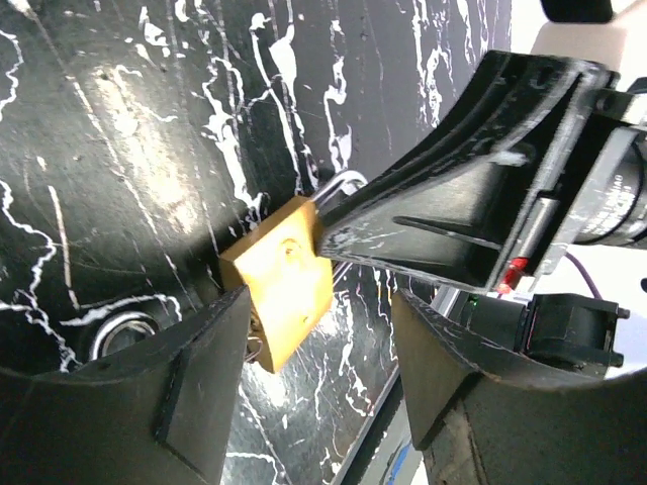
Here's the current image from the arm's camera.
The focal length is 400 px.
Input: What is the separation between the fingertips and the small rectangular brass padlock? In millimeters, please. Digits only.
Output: 26
